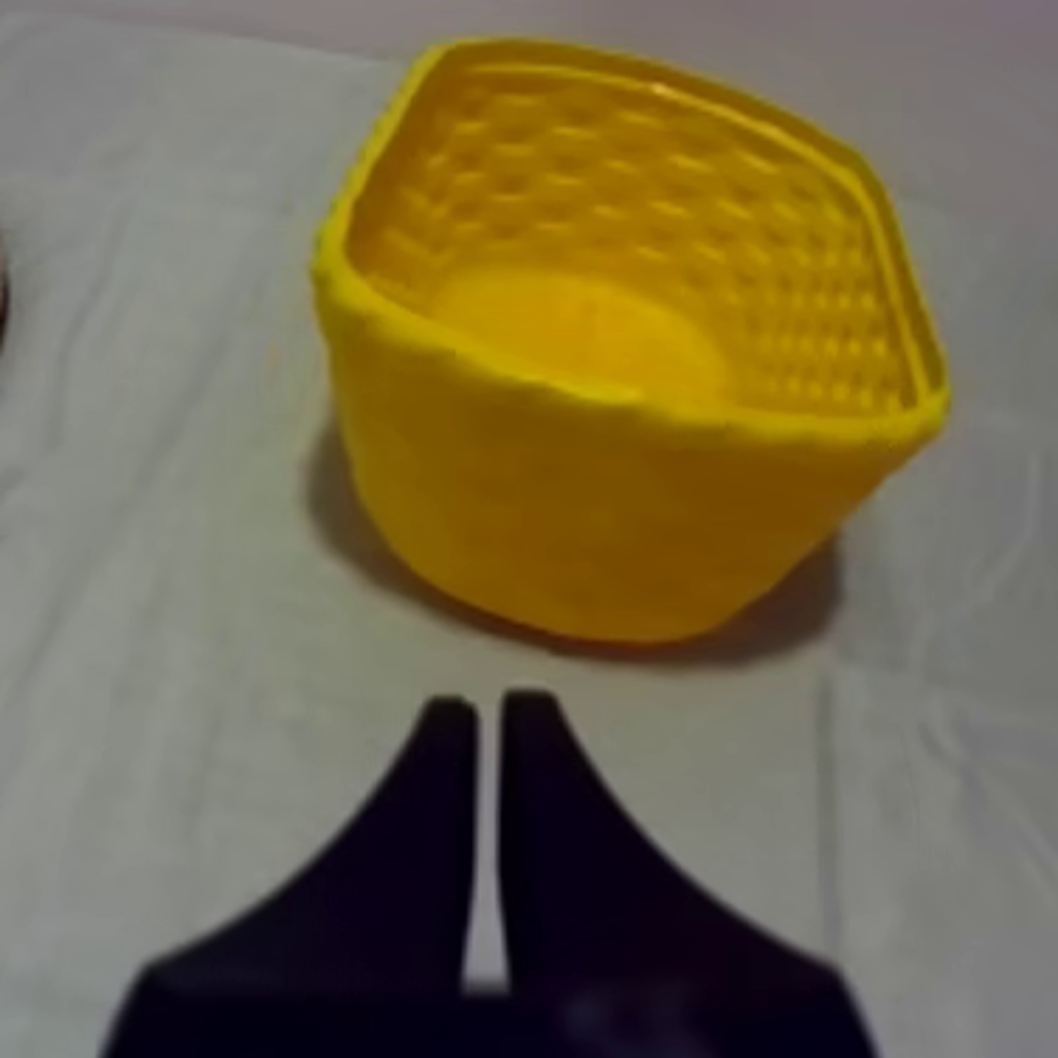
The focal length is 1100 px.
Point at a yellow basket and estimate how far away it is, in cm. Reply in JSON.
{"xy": [648, 443], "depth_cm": 25.7}
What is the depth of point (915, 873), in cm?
30.3
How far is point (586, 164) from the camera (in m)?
0.425
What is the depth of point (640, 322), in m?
0.453
